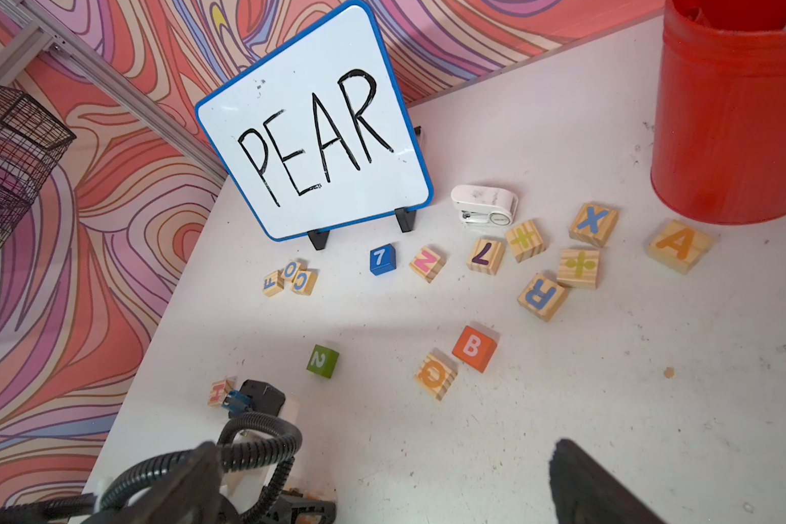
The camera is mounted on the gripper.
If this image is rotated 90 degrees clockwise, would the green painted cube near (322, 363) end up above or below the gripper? above
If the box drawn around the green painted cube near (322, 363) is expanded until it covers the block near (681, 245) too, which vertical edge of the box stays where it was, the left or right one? left
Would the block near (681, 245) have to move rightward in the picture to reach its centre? no
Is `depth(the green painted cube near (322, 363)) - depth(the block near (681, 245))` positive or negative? positive
